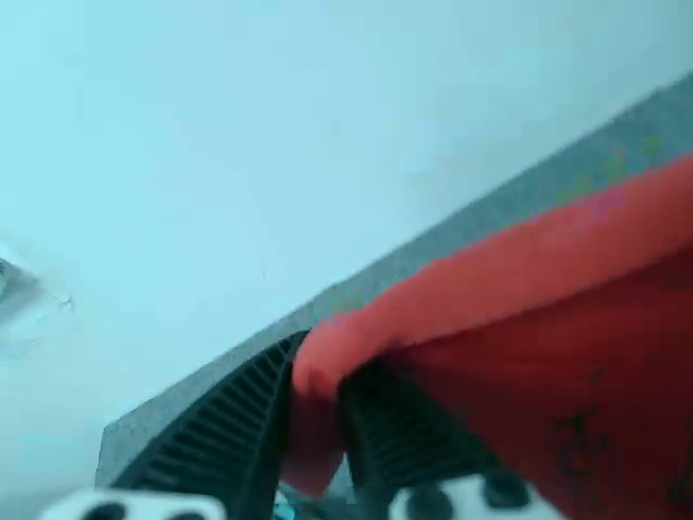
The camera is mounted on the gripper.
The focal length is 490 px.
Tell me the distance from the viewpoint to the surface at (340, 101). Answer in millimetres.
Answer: 476 mm
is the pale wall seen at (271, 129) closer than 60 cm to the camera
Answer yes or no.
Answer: yes
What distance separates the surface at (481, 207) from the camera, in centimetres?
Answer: 58.0 cm
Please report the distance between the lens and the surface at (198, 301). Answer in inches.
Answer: 22.7 in
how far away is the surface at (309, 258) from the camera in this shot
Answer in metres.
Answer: 0.574 m
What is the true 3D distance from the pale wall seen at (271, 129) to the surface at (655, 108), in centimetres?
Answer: 41.8 cm
